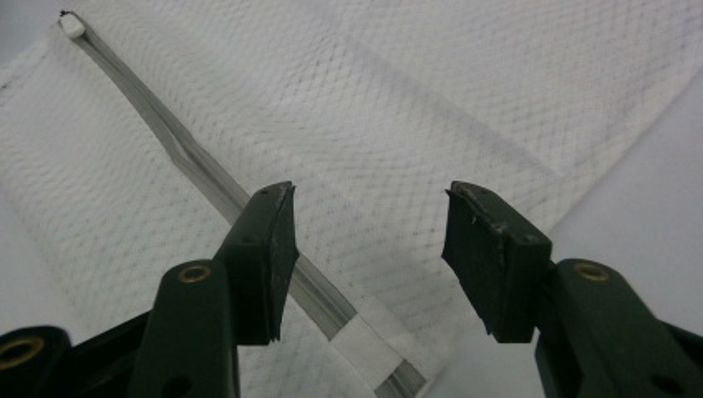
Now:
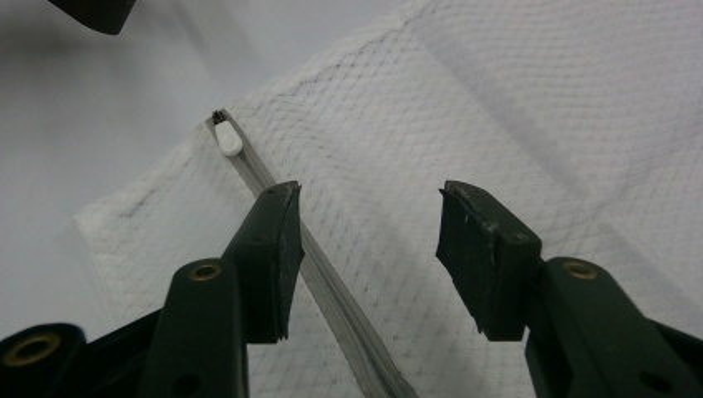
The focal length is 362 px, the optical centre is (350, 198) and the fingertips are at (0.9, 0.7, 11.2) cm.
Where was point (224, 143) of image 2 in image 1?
[67, 27]
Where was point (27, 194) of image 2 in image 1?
out of view
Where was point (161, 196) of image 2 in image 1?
[23, 82]
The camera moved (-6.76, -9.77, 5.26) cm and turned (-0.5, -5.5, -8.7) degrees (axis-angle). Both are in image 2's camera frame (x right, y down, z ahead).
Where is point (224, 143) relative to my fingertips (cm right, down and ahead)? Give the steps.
Match in image 1: (67, 27)
Lens distortion: small
Without the rotation = (67, 27) rotated by (0.5, 5.5, 8.7) degrees = (145, -2)
Parallax in y = -2 - 143 = -145 px
Pixels from centre = -2 - 198 = -200 px
Depth = (focal length * move down - pixels from centre * move ahead) / parallax = (362 * (-9.77) - (-200) * 5.26) / (-145) = (-3536.74 - (-1052)) / (-145) = -2484.74 / (-145) = 17.1 cm
Right of the camera = (x - centre x) * depth / focal length = (224 - 350) * 17.1 / 362 = -6.0 cm
Down from the camera = (y - centre y) * depth / focal length = (143 - 198) * 17.1 / 362 = -2.6 cm
From the fingertips = (right, down, depth) - fingertips = (-6.0, -2.6, 17.1) - (0.9, 0.7, 11.2) = (-6.9, -3.3, 5.9) cm
Would the fingertips close on that exact spot? no
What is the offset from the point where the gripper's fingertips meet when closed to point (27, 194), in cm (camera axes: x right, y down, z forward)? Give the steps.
Match in image 1: out of view, so can't triangulate
Estimated depth ~ 18.5 cm
Right of the camera ~ -16.7 cm
Down from the camera ~ -0.2 cm
From the fingertips = (right, down, depth) - fingertips = (-16.7, -0.2, 18.5) - (0.9, 0.7, 11.2) = (-17.6, -0.9, 7.3) cm
Would the fingertips close on that exact spot? no
